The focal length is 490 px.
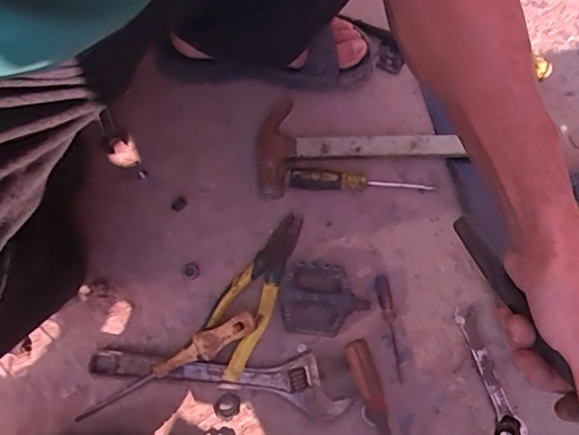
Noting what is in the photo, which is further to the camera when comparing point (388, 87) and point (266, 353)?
point (388, 87)

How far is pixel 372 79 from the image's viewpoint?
66.0 cm

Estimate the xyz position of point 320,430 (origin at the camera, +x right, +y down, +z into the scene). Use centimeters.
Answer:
(3.6, 23.6, 54.2)

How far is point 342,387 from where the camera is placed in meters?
0.560

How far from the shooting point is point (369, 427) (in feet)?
1.787

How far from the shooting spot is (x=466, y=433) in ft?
1.740

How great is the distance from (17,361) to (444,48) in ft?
1.820

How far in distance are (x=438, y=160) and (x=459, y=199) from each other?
58mm

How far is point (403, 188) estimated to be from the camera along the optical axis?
0.618 m

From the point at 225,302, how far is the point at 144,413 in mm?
144

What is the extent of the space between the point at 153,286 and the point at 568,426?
491mm

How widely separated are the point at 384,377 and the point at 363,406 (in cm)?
4.0

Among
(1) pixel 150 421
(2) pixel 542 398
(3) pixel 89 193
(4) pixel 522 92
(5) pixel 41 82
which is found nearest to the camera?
(4) pixel 522 92

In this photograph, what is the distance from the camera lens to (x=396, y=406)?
0.548 meters

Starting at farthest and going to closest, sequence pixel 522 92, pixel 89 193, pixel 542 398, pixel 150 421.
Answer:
pixel 89 193 → pixel 150 421 → pixel 542 398 → pixel 522 92

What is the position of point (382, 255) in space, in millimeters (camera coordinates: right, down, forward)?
(118, 48, 604)

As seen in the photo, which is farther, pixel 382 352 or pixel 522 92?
pixel 382 352

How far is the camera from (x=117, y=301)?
1.968 feet

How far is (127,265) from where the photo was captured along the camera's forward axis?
0.605 m

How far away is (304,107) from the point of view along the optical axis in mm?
648

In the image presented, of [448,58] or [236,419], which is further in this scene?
[236,419]

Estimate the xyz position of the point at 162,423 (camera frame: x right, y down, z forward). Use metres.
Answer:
(-0.136, 0.225, 0.559)

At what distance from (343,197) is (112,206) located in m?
0.283
